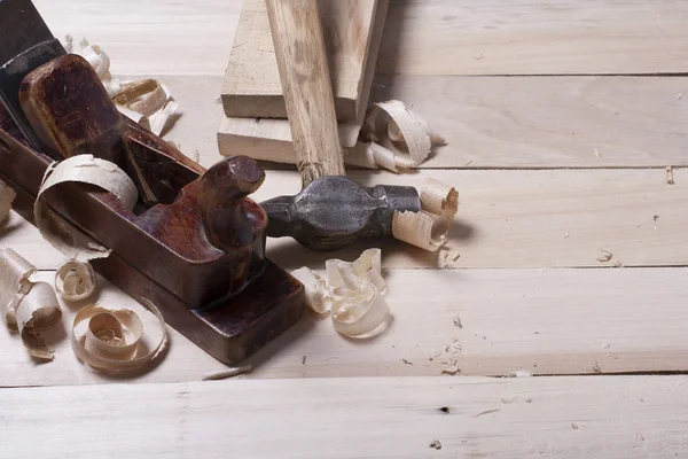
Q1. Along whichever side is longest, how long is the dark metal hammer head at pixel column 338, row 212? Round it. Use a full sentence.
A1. A ruler laid along the dark metal hammer head at pixel column 338, row 212 would read about 0.09 m.

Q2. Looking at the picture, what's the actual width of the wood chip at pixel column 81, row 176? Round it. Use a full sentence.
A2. The width across the wood chip at pixel column 81, row 176 works out to 0.05 m.

